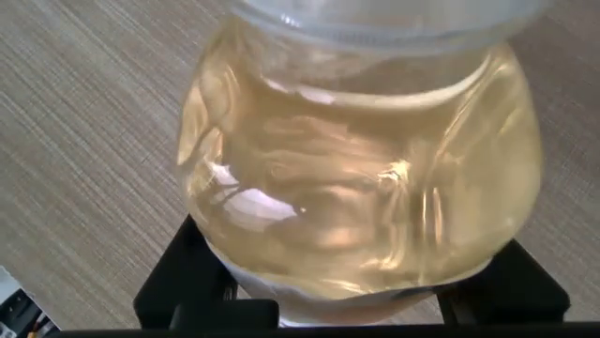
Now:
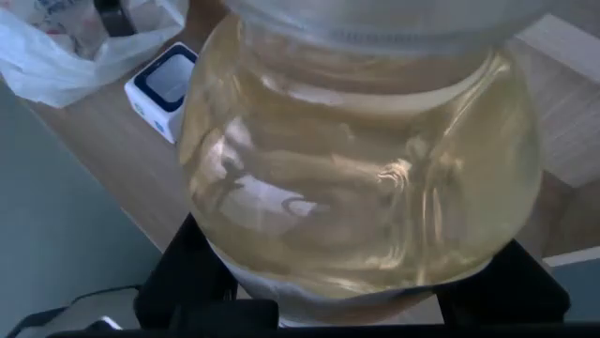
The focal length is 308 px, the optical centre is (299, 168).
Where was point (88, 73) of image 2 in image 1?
out of view
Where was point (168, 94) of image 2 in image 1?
out of view
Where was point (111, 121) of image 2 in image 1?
out of view
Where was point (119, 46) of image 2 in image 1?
out of view
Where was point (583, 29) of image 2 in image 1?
out of view
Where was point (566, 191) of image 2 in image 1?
out of view
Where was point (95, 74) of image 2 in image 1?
out of view
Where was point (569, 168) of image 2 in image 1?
out of view
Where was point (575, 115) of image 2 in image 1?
out of view
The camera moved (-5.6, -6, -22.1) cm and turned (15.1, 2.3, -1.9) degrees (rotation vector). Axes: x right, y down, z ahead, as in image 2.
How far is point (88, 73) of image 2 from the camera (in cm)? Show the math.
Same point in image 1: out of view, so can't triangulate
Depth by eye ≈ 41.3 cm
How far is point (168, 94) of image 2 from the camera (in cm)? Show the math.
Same point in image 1: out of view, so can't triangulate
Depth by eye ≈ 42.7 cm
